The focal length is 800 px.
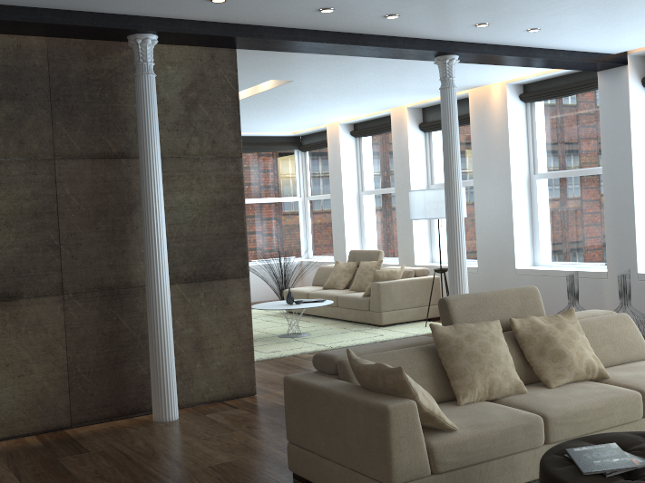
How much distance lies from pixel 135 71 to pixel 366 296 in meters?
5.21

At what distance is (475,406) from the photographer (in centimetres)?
439

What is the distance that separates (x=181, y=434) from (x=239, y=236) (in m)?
1.76

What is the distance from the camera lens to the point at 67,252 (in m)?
5.94

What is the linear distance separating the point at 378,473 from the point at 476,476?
54 centimetres

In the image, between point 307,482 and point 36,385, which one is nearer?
point 307,482

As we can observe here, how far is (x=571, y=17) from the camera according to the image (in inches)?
263

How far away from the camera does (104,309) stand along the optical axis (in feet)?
20.0

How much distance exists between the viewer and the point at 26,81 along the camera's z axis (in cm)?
579

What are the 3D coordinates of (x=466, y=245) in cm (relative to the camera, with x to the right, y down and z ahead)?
(204, 5, 1142)

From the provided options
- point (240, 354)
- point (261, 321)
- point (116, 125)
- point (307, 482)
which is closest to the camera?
point (307, 482)

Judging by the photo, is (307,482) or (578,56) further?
(578,56)

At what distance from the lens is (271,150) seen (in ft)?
48.4

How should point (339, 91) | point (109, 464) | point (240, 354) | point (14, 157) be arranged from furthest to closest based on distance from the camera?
point (339, 91) > point (240, 354) > point (14, 157) > point (109, 464)

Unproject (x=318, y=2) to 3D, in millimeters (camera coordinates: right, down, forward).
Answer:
(-26, -1707, 5720)

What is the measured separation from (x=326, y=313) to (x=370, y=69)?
13.2 ft

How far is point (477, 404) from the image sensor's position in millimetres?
4429

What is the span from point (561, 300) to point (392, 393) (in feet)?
20.4

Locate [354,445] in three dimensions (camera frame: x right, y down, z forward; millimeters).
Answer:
(155, 995, 3932)

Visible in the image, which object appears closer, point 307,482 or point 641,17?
point 307,482

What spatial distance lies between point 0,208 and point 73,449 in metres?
1.78

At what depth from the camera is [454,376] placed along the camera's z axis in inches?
177

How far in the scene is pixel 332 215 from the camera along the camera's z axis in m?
13.8
